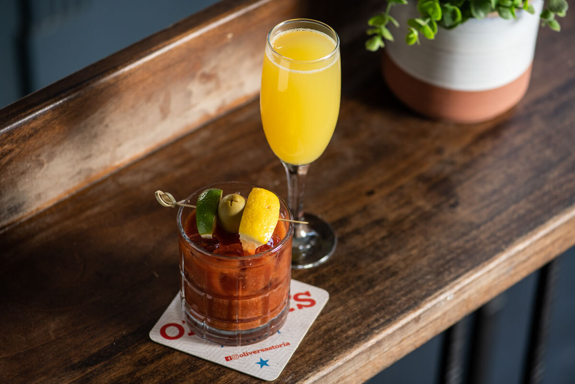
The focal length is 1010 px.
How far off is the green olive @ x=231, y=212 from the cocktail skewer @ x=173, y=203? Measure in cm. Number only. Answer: 4.7
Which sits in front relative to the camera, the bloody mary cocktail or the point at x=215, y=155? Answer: bloody mary cocktail
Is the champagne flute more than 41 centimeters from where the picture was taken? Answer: yes
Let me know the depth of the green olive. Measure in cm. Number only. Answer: 72.1
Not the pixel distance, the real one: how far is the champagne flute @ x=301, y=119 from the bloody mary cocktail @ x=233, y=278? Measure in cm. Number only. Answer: 14.0
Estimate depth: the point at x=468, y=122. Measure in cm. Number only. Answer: 98.4
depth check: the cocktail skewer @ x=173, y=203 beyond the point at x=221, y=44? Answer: no
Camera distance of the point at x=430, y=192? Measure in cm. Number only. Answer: 90.5
